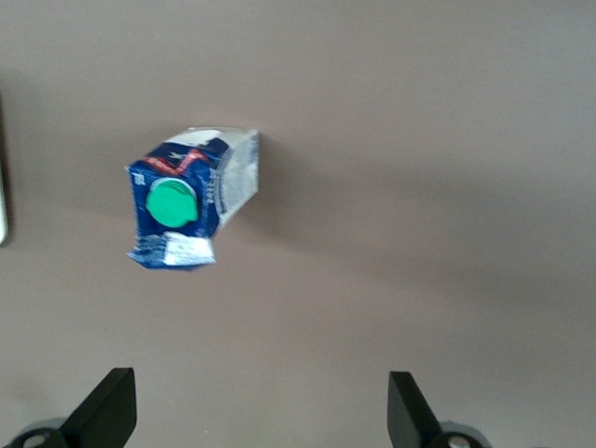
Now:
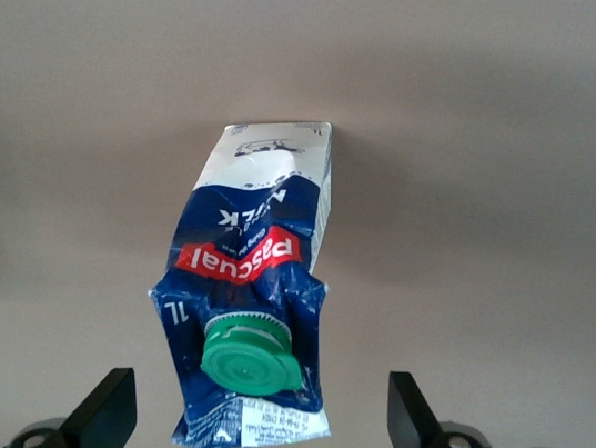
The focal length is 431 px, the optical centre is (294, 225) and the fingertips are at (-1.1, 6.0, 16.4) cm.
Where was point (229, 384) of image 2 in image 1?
[161, 219]
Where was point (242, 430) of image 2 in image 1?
[167, 254]
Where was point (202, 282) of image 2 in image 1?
[154, 169]
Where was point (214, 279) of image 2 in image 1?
[161, 170]
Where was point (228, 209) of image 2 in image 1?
[176, 151]
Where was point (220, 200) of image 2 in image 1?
[173, 148]
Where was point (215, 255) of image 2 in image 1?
[164, 163]
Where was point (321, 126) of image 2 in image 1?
[249, 129]
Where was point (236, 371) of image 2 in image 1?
[165, 209]
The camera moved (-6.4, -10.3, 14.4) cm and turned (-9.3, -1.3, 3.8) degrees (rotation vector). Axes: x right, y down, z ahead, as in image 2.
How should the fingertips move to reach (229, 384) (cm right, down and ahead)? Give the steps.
In image 1: (161, 219)
Lens distortion: small
Without the rotation = (161, 219) rotated by (9.3, 1.3, -3.8) degrees = (167, 157)
Parallax in y = 157 - 384 = -227 px
Pixels from centre = 157 - 225 = -68 px
Depth = (focal length * move down - pixels from centre * move ahead) / parallax = (431 * (-10.3) - (-68) * 14.4) / (-227) = (-4439.3 - (-979.2)) / (-227) = -3460.1 / (-227) = 15.2 cm
Right of the camera = (x - centre x) * depth / focal length = (229 - 294) * 15.2 / 431 = -2.3 cm
Down from the camera = (y - centre y) * depth / focal length = (384 - 225) * 15.2 / 431 = 5.6 cm
From the fingertips = (right, down, depth) - fingertips = (-2.3, 5.6, 15.2) - (-1.1, 6.0, 16.4) = (-1.2, -0.4, -1.2) cm
If I closed now, would that point be between the fingertips? yes
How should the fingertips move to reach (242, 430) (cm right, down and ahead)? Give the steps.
In image 1: (167, 254)
Lens distortion: small
Without the rotation = (167, 254) rotated by (9.3, 1.3, -3.8) degrees = (177, 192)
Parallax in y = 192 - 430 = -238 px
Pixels from centre = 192 - 225 = -33 px
Depth = (focal length * move down - pixels from centre * move ahead) / parallax = (431 * (-10.3) - (-33) * 14.4) / (-238) = (-4439.3 - (-475.2)) / (-238) = -3964.1 / (-238) = 16.7 cm
Right of the camera = (x - centre x) * depth / focal length = (242 - 294) * 16.7 / 431 = -2.0 cm
Down from the camera = (y - centre y) * depth / focal length = (430 - 225) * 16.7 / 431 = 7.9 cm
From the fingertips = (right, down, depth) - fingertips = (-2.0, 7.9, 16.7) - (-1.1, 6.0, 16.4) = (-0.9, 1.9, 0.3) cm
If I closed now, would that point be between the fingertips? no
